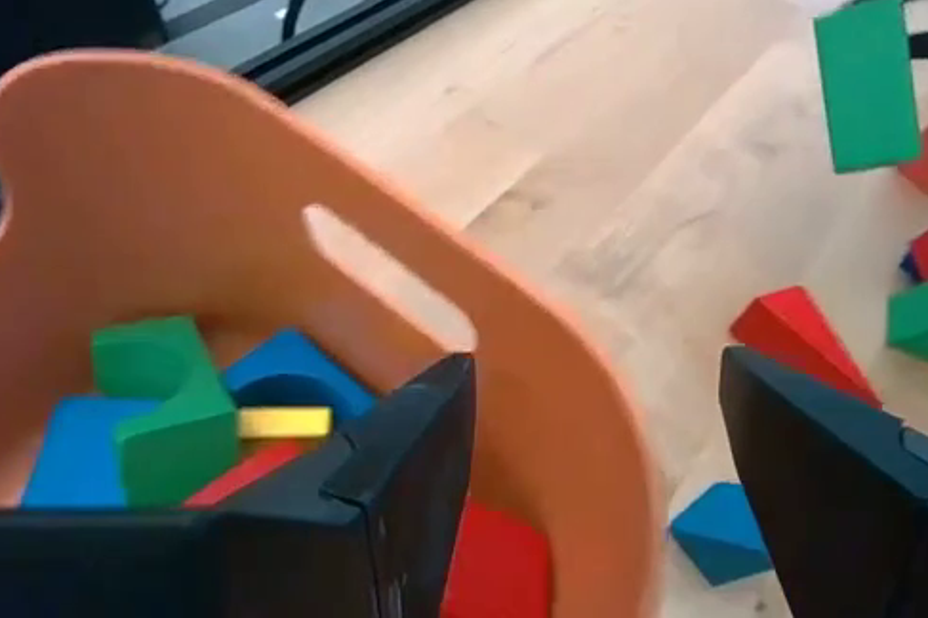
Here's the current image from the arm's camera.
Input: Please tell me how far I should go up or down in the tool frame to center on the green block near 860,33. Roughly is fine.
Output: up: 0.06 m
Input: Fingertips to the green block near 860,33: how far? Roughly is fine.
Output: 0.20 m
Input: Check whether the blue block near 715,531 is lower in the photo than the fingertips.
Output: yes
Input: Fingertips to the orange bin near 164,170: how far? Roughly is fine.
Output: 0.14 m
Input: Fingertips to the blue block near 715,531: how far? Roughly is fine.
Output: 0.14 m
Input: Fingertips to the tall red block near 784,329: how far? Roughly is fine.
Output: 0.18 m
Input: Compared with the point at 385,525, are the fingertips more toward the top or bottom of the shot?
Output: top
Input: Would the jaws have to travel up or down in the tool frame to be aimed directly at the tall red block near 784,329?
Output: down
